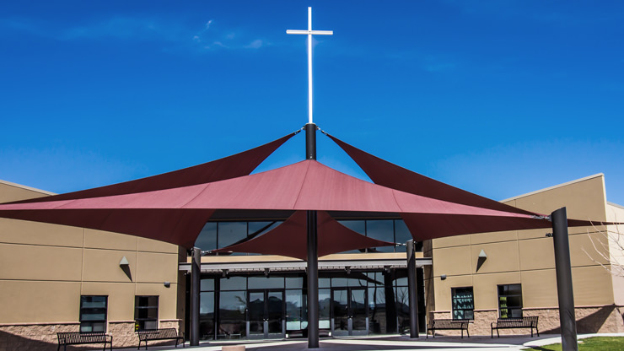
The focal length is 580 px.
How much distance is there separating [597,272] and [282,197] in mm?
11250

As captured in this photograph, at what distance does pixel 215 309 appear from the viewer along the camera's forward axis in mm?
23344

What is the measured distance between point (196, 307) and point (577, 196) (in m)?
12.3

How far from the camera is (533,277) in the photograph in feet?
62.7

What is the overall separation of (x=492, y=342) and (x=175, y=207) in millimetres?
9549

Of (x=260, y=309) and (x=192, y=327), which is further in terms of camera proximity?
(x=260, y=309)

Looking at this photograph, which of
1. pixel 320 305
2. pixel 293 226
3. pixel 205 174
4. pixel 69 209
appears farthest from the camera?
pixel 320 305

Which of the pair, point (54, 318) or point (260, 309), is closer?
point (54, 318)

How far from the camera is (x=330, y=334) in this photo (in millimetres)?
22984

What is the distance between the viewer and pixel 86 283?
61.6 ft

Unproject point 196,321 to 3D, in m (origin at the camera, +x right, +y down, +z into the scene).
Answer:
(-3.66, 4.59, 18.28)

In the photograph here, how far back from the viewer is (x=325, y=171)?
1219 centimetres

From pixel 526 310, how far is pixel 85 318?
1440 cm

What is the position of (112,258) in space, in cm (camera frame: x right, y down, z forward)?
(-677, 282, 1966)

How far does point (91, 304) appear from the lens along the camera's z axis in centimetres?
1894

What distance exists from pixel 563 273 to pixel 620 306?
7230mm

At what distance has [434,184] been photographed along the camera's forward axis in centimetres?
1252

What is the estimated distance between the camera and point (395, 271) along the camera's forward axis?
2370cm

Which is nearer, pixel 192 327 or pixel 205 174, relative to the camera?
pixel 205 174

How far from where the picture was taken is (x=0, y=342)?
1631 centimetres

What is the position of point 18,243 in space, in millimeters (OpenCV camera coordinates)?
(-8693, 2008, 17141)

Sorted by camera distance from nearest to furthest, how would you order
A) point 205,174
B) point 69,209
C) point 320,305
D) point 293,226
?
point 69,209 → point 205,174 → point 293,226 → point 320,305

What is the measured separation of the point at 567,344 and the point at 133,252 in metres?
14.5
